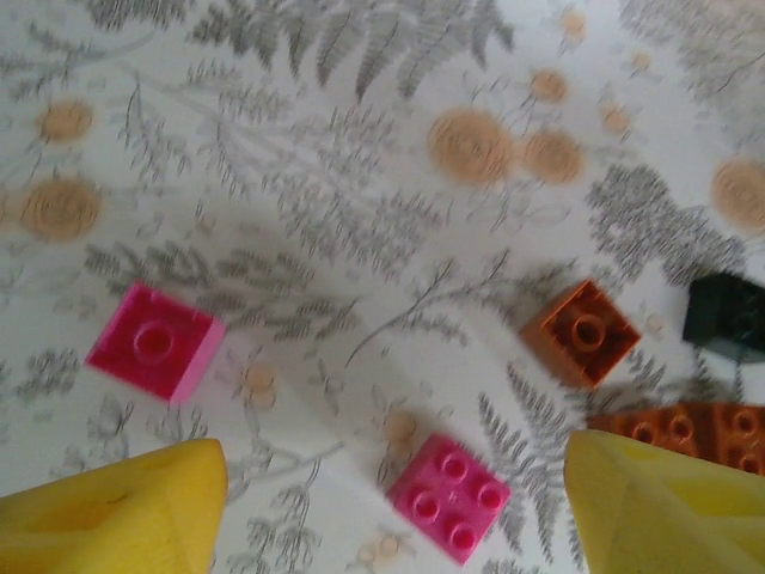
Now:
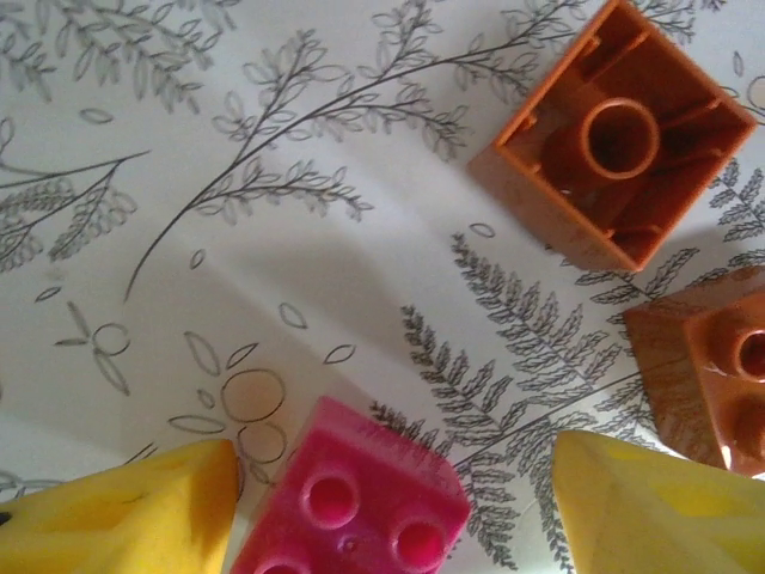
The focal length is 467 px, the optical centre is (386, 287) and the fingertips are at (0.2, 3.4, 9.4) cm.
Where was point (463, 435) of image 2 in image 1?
[501, 468]
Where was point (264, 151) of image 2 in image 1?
[425, 306]
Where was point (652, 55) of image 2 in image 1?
[602, 303]
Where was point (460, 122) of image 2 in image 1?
[516, 310]
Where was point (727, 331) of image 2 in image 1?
[631, 426]
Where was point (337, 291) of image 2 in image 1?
[449, 379]
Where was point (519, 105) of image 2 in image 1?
[543, 308]
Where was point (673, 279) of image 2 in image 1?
[610, 405]
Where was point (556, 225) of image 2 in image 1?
[558, 365]
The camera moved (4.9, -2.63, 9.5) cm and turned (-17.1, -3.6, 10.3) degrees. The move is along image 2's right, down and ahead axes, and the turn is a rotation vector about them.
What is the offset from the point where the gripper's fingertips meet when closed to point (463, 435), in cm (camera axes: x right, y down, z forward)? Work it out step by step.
Same point in image 1: (501, 468)
Lens distortion: small
With the camera's turn undone = (501, 468) rotated by (17.1, 3.6, -10.3) degrees = (542, 298)
Disparity in y = 298 - 435 = -137 px
Pixels from centre = 298 - 287 = 11 px
Depth = (focal length * move down - pixels from centre * move ahead) / disparity = (467 * (-2.63) - 11 * 9.5) / (-137) = (-1228.21 - 104.5) / (-137) = -1332.71 / (-137) = 9.7 cm
Right of the camera = (x - centre x) * depth / focal length = (463 - 386) * 9.7 / 467 = 1.6 cm
Down from the camera = (y - centre y) * depth / focal length = (435 - 287) * 9.7 / 467 = 3.1 cm
Offset = (right, down, depth) - fingertips = (1.6, 3.1, 9.7) - (0.2, 3.4, 9.4) = (1.4, -0.3, 0.3) cm
Between the fingers? yes
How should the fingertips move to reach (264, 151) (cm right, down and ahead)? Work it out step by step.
Same point in image 1: (425, 306)
Lens distortion: small
With the camera's turn undone = (425, 306) rotated by (17.1, 3.6, -10.3) degrees = (447, 154)
Disparity in x = 447 - 264 = 183 px
Pixels from centre = 447 - 386 = 61 px
Depth = (focal length * move right - pixels from centre * move ahead) / disparity = (467 * 4.9 - 61 * 9.5) / 183 = (2288.3 - 579.5) / 183 = 1708.8 / 183 = 9.3 cm
Right of the camera = (x - centre x) * depth / focal length = (264 - 386) * 9.3 / 467 = -2.4 cm
Down from the camera = (y - centre y) * depth / focal length = (151 - 287) * 9.3 / 467 = -2.7 cm
Offset = (right, down, depth) - fingertips = (-2.4, -2.7, 9.3) - (0.2, 3.4, 9.4) = (-2.6, -6.1, -0.1) cm
Between the fingers? no
